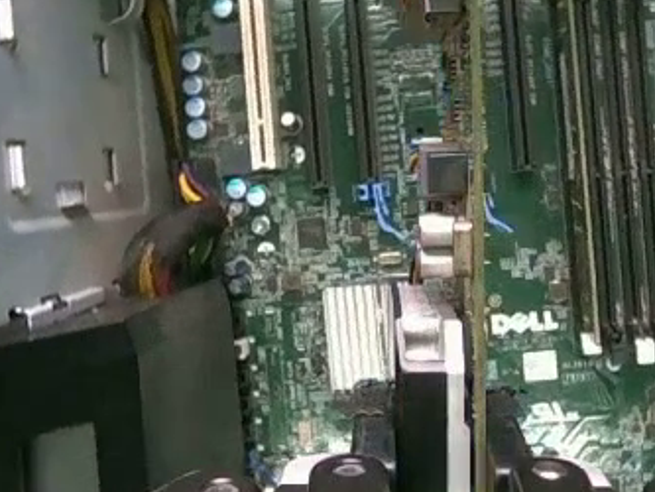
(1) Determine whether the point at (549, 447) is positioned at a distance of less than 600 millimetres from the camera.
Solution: Yes
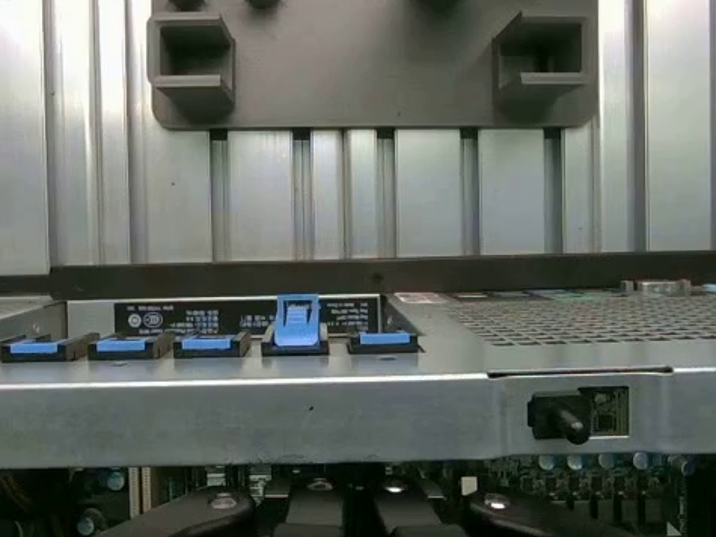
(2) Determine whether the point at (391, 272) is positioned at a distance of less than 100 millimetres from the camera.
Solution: No
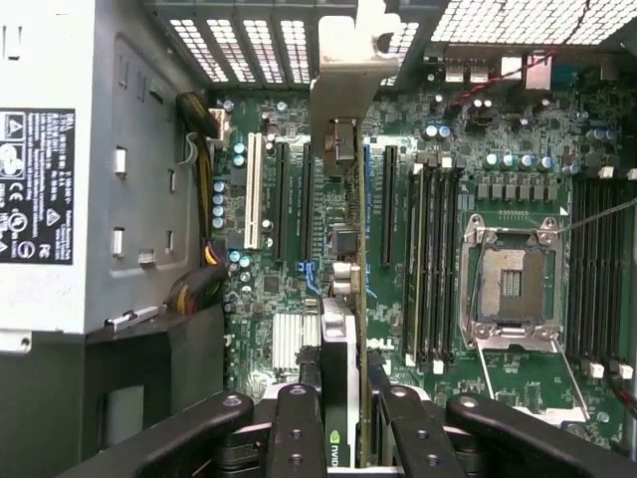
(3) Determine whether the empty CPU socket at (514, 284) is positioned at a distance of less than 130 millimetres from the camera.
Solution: No
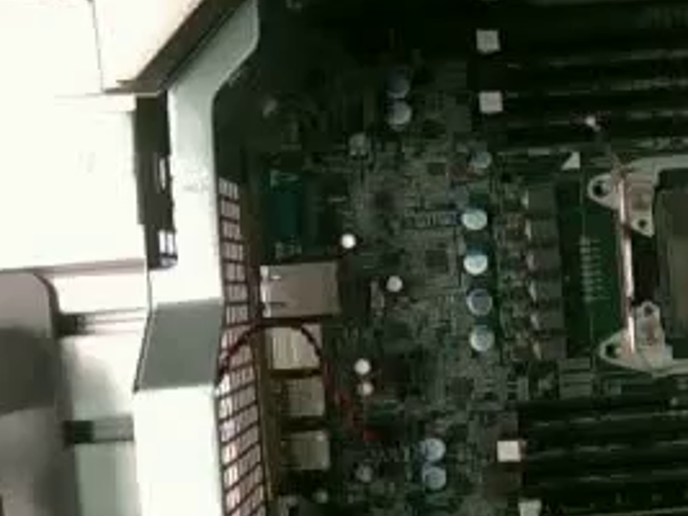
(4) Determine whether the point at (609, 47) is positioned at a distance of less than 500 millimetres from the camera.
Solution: Yes
